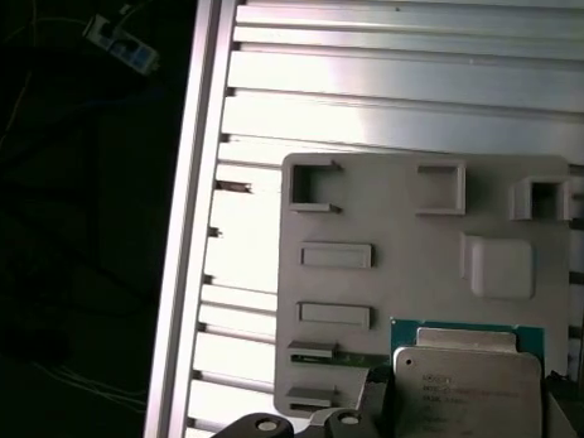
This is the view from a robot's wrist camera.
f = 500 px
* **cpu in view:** 1
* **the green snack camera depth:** not in this picture
